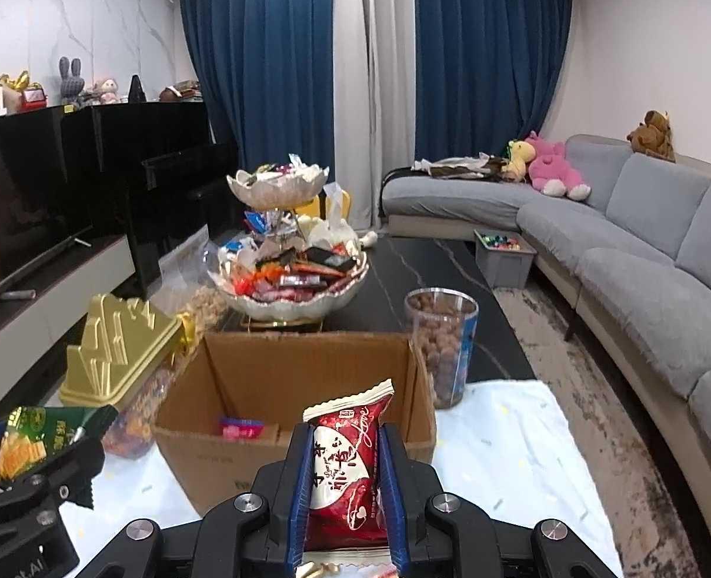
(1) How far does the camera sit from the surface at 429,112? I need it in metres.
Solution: Roughly 2.410 m
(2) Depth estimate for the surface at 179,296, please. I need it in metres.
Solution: Roughly 0.597 m
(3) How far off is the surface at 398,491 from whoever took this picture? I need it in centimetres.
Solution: Roughly 7.5 cm
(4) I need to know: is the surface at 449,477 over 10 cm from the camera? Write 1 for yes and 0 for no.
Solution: 1
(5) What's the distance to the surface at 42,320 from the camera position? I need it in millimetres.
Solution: Roughly 987 mm
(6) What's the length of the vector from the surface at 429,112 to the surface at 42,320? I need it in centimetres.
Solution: Roughly 261.9 cm
